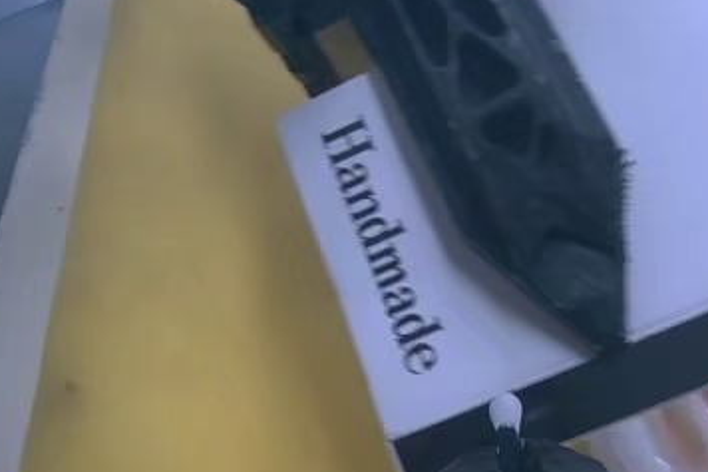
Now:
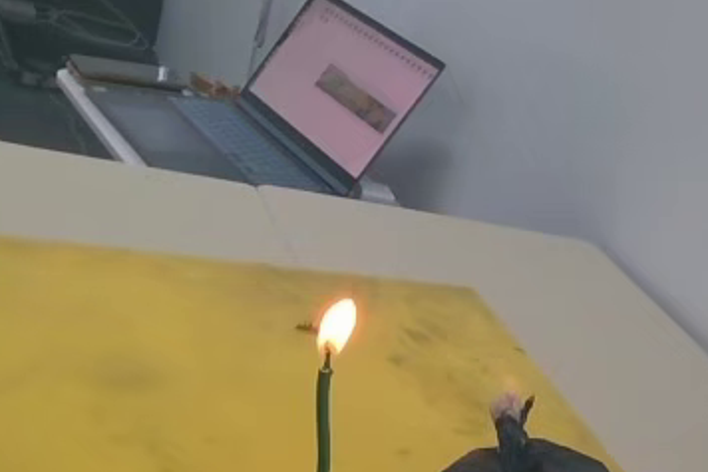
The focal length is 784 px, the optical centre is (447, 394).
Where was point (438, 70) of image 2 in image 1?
out of view
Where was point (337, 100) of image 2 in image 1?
out of view
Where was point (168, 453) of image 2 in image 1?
hidden
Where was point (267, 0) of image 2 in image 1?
out of view
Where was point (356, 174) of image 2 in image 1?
out of view
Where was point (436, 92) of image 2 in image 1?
out of view
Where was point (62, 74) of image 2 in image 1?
out of view
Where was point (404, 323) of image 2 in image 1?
out of view
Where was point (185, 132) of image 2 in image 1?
out of view
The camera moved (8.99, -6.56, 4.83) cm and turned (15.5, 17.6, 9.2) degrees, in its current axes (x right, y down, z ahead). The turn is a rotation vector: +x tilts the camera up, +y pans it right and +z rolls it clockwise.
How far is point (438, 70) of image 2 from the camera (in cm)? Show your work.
Match in image 1: out of view, so can't triangulate
Depth by eye ≈ 110.6 cm
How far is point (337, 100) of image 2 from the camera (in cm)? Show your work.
Match in image 1: out of view, so can't triangulate
Depth by eye ≈ 119.3 cm
